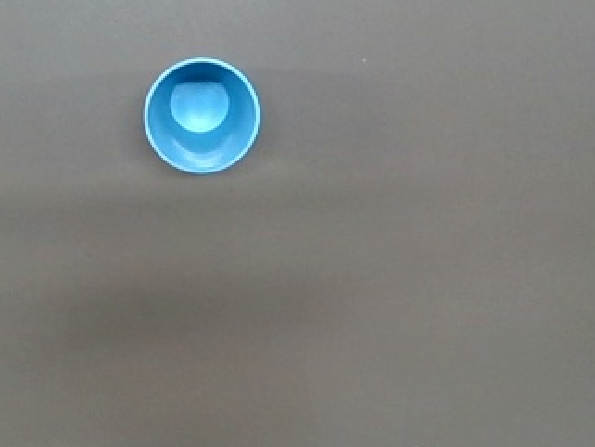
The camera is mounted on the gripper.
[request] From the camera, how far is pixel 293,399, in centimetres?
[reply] Close to 62.7 centimetres.
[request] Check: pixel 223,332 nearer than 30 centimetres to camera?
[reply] No.
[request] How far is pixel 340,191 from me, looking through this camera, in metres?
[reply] Looks like 0.591 metres.
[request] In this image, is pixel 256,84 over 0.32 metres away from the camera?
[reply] Yes.
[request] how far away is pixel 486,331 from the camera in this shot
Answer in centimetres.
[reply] About 63.5 centimetres from the camera.
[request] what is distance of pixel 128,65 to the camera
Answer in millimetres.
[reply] Somewhere near 543 millimetres.
